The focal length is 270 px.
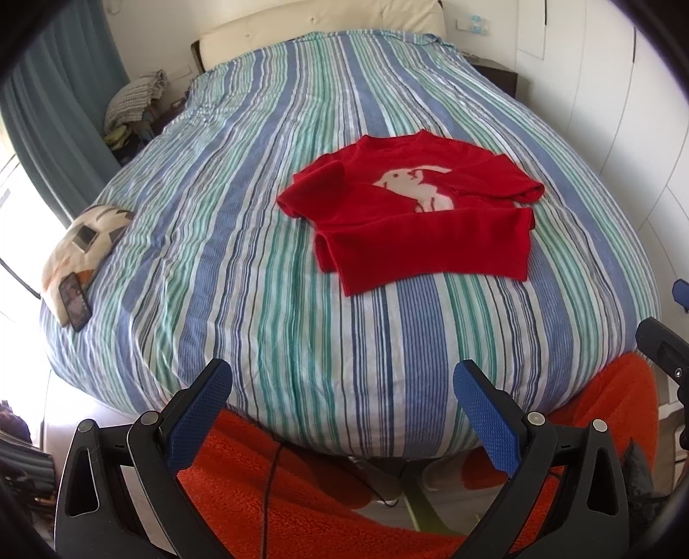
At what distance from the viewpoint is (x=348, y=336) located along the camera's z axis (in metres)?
0.32

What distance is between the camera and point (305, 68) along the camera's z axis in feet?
3.37

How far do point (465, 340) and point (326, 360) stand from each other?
169 millimetres

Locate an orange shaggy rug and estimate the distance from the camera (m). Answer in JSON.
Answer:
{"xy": [302, 486], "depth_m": 0.229}

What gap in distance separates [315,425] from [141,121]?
7.819ft

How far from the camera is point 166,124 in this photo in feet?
4.67

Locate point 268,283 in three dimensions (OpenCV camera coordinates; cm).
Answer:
(-10.4, -0.3, 37.3)

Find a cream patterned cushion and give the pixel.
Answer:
(63, 259)

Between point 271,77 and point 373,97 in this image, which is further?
point 271,77

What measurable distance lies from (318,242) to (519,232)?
0.30 metres

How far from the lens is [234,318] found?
349 mm

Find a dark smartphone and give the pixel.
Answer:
[76,301]

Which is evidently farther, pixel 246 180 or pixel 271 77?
pixel 271 77

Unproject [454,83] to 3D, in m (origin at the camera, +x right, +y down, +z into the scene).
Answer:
(0.455, -0.807, 0.757)

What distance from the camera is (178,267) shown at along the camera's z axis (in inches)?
16.88

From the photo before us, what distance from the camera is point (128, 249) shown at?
1.593ft

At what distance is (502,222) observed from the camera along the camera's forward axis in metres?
0.33

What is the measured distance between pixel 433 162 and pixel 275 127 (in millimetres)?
497

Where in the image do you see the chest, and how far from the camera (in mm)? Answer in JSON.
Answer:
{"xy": [414, 215], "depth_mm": 356}

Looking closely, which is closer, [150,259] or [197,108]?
[150,259]

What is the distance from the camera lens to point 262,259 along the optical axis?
40.0 centimetres
